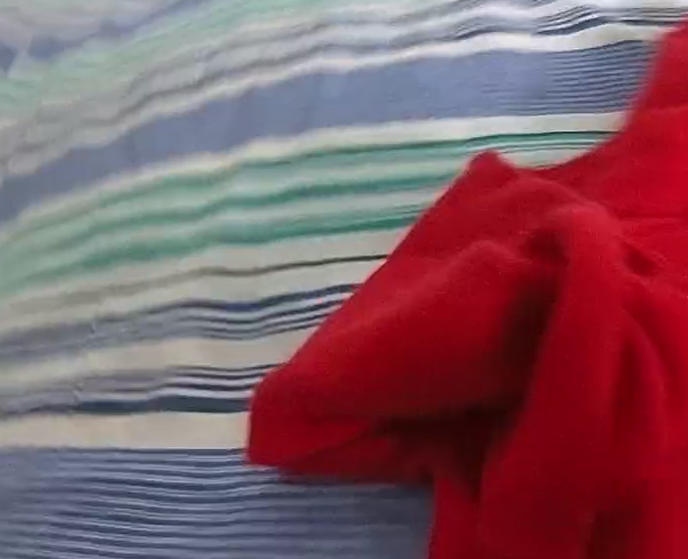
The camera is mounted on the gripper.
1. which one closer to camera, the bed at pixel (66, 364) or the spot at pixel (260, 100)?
The bed at pixel (66, 364).
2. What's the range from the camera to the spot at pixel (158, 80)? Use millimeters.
326 mm.
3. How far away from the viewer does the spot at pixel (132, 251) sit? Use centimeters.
23.3 cm.
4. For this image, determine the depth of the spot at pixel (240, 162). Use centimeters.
24.0 cm.
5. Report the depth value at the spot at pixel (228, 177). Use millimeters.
237 mm.
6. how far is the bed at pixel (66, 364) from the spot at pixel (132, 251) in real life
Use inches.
2.0 in.
